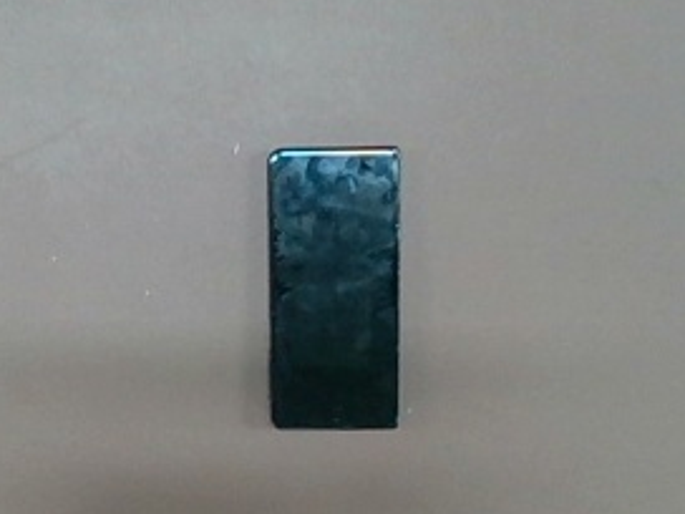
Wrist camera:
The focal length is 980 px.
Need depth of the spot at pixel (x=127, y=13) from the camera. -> 52.4cm
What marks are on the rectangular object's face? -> It has cloudy, smudge-like patches, mostly towards the top.
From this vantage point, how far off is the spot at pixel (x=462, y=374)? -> 56.7cm
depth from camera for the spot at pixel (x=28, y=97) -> 51.9cm
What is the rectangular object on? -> a plain, flat surface
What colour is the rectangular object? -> dark blue-green, nearly black
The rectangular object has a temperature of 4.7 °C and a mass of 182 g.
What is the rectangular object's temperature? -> 4.7 °C
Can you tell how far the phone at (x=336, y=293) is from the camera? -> 54.5cm
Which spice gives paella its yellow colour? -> saffron
